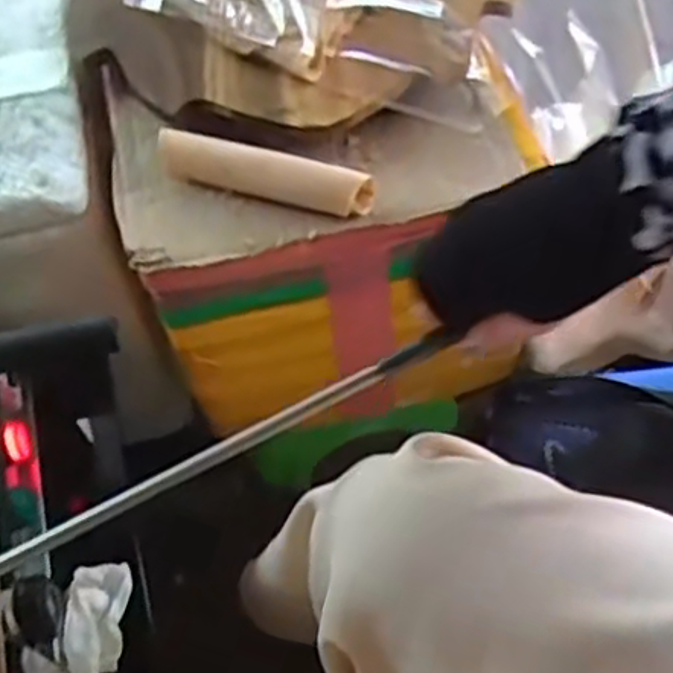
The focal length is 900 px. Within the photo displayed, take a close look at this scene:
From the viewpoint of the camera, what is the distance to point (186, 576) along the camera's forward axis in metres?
0.896

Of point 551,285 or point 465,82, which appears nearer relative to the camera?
point 551,285

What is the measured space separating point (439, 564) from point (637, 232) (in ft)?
0.552

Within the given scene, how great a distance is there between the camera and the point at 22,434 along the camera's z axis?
0.625 metres

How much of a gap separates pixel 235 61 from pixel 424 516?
395 mm

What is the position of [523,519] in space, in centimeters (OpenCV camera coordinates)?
(8.5, 8.4, 40.3)

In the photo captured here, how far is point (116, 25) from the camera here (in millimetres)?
712

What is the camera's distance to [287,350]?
0.702 metres

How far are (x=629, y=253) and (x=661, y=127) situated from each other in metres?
0.053

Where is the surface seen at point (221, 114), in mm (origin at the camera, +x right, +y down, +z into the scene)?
(-78, -149, 648)

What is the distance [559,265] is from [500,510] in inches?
4.59

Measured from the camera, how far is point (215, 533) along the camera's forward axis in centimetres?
91.9

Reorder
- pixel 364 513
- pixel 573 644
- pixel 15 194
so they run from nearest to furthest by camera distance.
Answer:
1. pixel 573 644
2. pixel 364 513
3. pixel 15 194

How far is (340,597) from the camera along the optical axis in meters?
0.401

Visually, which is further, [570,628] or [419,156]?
[419,156]

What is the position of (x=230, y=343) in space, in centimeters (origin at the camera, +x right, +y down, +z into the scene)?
(-7.8, 0.7, 67.9)

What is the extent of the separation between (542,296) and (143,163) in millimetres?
338

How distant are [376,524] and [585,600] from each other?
0.098m

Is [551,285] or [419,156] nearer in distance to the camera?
[551,285]

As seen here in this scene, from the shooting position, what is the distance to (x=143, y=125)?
0.674m

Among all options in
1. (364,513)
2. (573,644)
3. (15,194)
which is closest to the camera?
(573,644)

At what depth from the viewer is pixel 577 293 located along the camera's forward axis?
0.423 m

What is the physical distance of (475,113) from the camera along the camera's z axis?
0.640 meters
